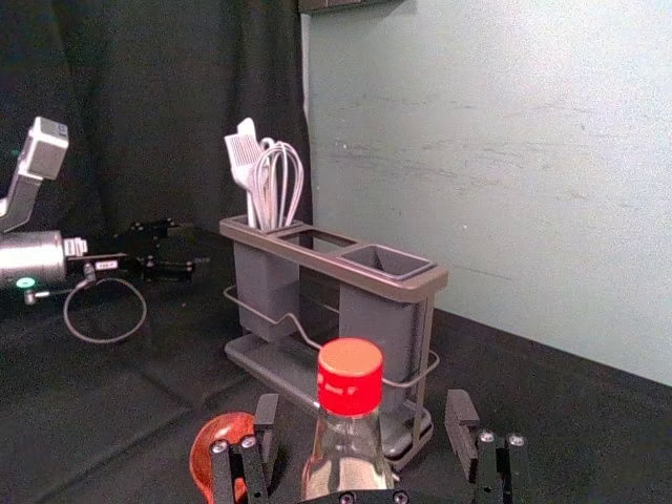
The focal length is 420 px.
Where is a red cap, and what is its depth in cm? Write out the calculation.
Pixel: (349, 361)
Endpoints: (350, 338), (350, 415)
Size in the image = 415 − 338 = 77 px
True size ≈ 3.4 cm
Depth = focal length × true size / size in the image = 420 × 3.4 / 77 = 18.5 cm
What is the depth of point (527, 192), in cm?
75.9
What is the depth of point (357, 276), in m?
0.305
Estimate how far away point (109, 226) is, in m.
0.855
